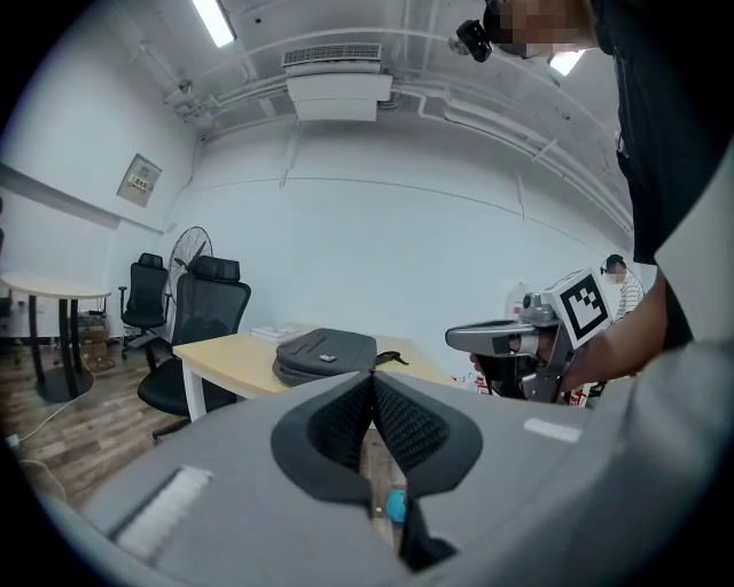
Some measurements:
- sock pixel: not in this picture
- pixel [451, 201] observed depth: 1.35 m
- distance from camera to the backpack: 0.60 m
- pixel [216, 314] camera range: 0.87 m
